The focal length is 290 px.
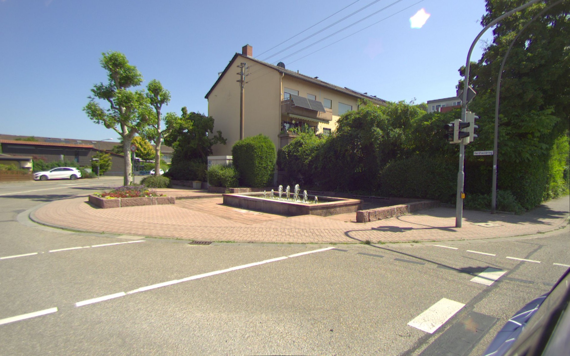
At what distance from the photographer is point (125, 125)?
53.0 feet

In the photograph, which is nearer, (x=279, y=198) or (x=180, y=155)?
(x=279, y=198)

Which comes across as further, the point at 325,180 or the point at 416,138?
the point at 325,180

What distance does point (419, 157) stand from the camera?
44.5 feet

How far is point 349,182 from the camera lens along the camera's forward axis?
17.2 meters

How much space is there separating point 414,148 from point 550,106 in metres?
6.06

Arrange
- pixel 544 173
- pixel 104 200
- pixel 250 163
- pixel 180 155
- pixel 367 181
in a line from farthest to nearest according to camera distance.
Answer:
pixel 180 155
pixel 250 163
pixel 367 181
pixel 544 173
pixel 104 200

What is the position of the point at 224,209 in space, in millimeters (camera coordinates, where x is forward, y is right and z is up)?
(12678, -2430, -1464)

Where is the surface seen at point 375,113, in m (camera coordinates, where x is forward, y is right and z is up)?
(14.96, 4.80, 3.01)

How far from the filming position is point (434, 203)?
12.7 meters

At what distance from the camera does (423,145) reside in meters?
14.5

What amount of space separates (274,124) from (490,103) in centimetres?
1518

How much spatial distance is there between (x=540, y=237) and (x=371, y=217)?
413cm

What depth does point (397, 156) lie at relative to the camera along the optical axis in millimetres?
16500

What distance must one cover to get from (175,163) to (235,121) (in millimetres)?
9037

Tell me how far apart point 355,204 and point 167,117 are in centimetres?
1745

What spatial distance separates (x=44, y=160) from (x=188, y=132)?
2713cm

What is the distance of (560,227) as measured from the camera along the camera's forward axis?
8.91 m

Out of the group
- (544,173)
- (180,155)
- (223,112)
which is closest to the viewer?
(544,173)

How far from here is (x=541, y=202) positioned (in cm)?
1461

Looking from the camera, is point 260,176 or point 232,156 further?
point 232,156

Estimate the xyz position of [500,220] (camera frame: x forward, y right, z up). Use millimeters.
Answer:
(9791, 7306, -1456)

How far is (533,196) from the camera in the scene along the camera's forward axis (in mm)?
12340
